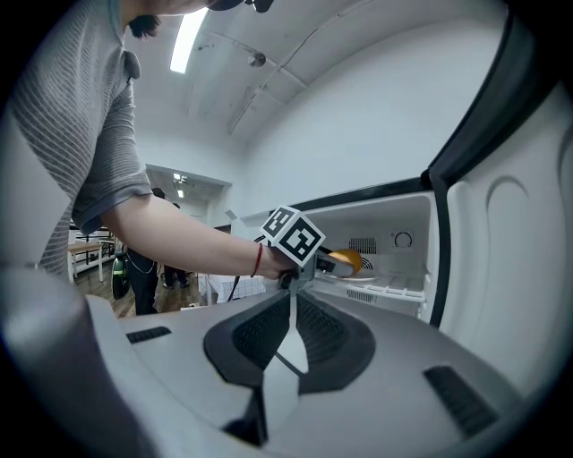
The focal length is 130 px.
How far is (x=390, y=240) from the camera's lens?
326mm

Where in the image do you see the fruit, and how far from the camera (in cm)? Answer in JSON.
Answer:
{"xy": [345, 257], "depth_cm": 27.7}

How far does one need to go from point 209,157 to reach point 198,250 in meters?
2.626

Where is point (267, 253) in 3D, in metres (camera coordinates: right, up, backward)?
(-0.035, -0.047, -0.218)

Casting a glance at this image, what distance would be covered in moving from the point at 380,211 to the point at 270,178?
1672 millimetres

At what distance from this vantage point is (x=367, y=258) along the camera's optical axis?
37.2 cm

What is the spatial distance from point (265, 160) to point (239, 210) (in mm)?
1026

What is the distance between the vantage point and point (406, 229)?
0.296m

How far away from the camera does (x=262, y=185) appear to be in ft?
6.156

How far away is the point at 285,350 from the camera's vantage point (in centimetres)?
31.9

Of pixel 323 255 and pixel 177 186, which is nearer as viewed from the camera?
pixel 323 255

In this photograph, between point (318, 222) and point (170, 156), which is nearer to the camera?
point (318, 222)

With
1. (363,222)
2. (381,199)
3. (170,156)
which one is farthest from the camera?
(170,156)

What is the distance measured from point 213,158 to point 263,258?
104.76 inches

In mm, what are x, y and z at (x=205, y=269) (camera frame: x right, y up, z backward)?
(-131, -70, -188)

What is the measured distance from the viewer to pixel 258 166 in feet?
6.807

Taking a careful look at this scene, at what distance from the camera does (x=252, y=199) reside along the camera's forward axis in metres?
2.074

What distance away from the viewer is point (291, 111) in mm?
1554
